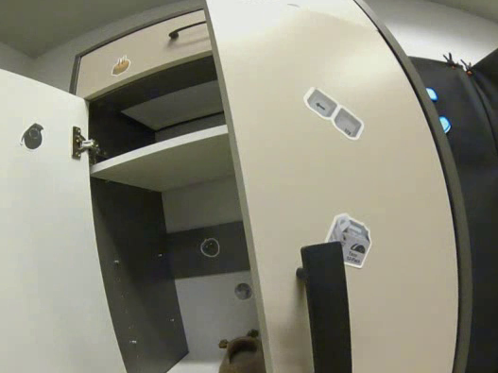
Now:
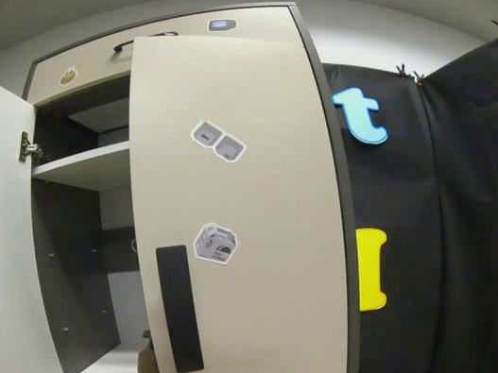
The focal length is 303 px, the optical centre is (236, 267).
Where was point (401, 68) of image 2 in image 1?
[448, 57]
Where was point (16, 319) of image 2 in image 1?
[77, 334]
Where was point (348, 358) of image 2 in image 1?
[455, 358]
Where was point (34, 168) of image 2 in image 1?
[92, 165]
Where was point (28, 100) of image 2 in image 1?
[77, 93]
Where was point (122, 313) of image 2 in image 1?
[191, 321]
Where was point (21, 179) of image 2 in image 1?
[76, 178]
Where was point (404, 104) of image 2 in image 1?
[459, 93]
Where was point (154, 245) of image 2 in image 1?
moved
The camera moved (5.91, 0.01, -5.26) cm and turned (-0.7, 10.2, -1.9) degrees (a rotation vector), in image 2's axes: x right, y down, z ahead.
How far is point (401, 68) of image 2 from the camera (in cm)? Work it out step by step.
Same point in image 1: (448, 57)
Lens distortion: too large to triangulate
Estimated depth ~ 93.0 cm
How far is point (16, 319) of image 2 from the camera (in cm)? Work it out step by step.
Same point in image 1: (77, 334)
Lens distortion: too large to triangulate
Estimated depth ~ 37.0 cm
